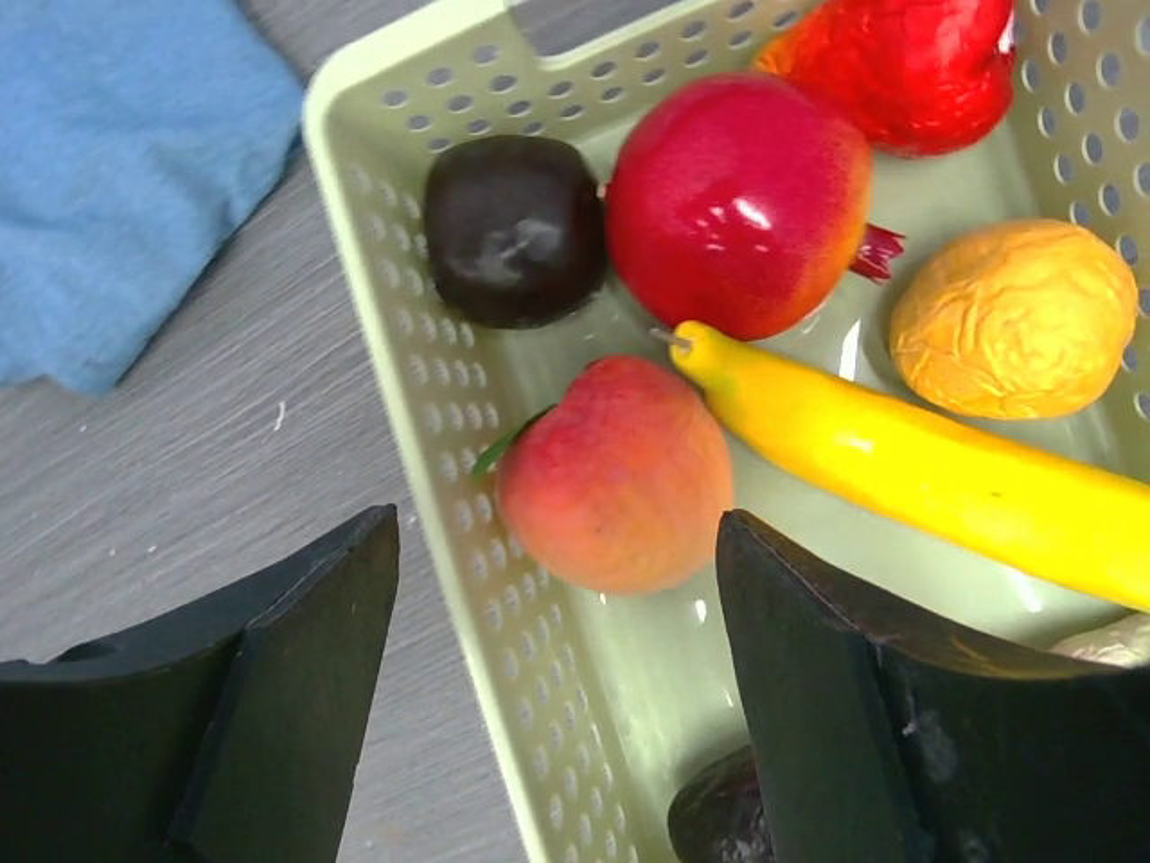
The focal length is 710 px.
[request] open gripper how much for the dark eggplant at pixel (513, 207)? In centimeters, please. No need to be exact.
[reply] Approximately 5cm.
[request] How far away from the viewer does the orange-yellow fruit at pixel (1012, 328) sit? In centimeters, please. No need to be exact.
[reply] Maybe 18cm.
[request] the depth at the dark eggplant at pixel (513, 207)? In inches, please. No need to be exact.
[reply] Depth: 8in.
